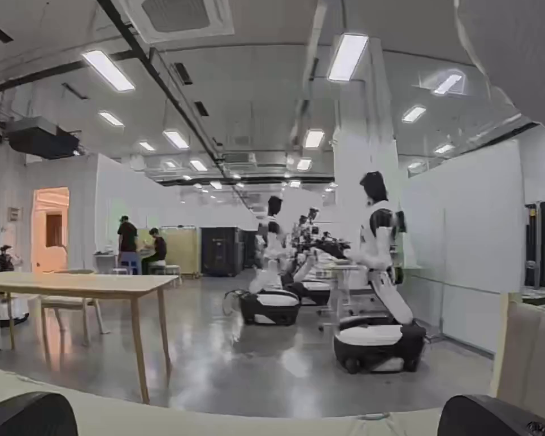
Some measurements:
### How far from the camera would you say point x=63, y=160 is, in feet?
21

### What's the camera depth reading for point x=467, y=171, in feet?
8

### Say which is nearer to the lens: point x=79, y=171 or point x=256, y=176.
point x=79, y=171

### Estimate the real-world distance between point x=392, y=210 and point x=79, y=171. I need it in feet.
22

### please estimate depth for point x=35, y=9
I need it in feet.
13

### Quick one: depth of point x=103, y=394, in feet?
6

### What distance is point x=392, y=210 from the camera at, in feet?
7

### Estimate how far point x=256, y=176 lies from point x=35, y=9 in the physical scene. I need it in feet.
23

